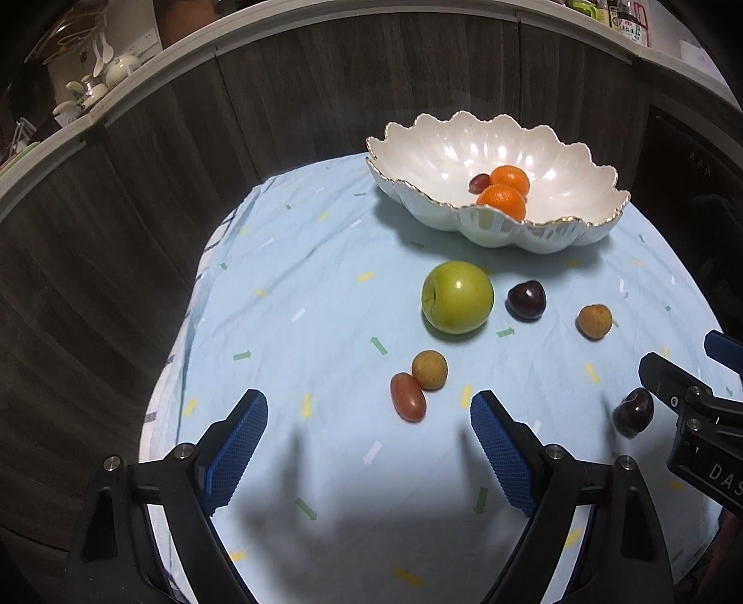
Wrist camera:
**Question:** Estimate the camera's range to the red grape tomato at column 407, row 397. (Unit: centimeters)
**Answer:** 15.5 centimeters.

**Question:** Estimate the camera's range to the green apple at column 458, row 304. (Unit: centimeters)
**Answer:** 16.4 centimeters.

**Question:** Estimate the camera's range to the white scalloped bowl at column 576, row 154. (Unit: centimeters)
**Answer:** 24.8 centimeters.

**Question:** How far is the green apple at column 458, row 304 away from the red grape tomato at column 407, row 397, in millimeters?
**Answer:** 62 millimeters.

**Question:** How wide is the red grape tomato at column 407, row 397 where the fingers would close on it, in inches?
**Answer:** 0.7 inches.

